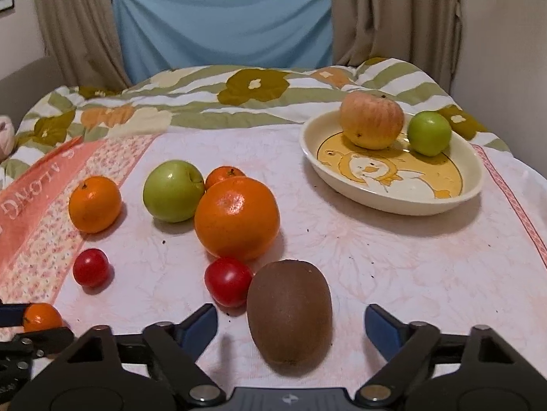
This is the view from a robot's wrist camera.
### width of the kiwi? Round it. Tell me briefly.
The kiwi measures 5 cm across.

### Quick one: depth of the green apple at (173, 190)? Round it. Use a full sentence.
Along the camera's viewing axis, the green apple at (173, 190) is 22 cm out.

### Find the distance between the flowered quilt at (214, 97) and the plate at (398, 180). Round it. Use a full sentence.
The vector from the flowered quilt at (214, 97) to the plate at (398, 180) has a length of 84 cm.

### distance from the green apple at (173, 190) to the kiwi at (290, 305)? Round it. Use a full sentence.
The distance of the green apple at (173, 190) from the kiwi at (290, 305) is about 14 cm.

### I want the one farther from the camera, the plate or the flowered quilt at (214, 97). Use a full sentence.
Of the plate and the flowered quilt at (214, 97), the one with the larger depth is the flowered quilt.

